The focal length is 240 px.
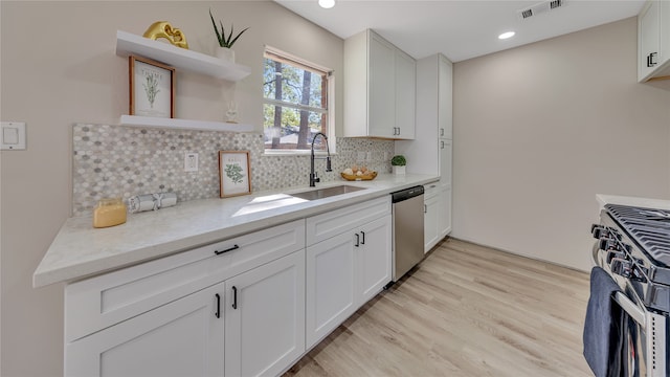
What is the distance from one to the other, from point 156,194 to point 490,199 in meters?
3.40

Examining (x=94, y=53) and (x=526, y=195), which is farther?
(x=526, y=195)

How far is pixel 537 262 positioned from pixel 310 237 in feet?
9.17

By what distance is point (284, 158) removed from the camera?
201 centimetres

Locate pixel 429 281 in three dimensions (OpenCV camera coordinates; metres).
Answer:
(0.92, 0.90, 2.33)

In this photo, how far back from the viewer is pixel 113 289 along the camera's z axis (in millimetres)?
752

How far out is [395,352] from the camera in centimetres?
151

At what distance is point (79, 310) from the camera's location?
2.29 ft

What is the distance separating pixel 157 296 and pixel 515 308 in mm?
2385

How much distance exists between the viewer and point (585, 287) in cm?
217

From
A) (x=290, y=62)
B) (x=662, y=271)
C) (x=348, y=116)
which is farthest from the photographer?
(x=348, y=116)

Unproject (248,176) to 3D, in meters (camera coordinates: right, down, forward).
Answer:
(-0.62, -0.09, 1.74)

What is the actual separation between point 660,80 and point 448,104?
1.68 metres

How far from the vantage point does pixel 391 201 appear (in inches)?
81.4

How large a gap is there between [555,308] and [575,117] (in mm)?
1881

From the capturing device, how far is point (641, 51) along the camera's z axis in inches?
80.3

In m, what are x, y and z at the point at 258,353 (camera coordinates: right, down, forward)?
(-0.37, 0.78, 1.14)

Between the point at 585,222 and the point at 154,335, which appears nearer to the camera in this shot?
the point at 154,335

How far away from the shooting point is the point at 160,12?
4.41 ft

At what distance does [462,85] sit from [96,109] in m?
3.60

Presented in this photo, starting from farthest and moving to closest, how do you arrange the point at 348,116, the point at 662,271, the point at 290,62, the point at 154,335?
the point at 348,116 > the point at 290,62 > the point at 154,335 > the point at 662,271

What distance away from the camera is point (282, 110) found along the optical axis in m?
2.09
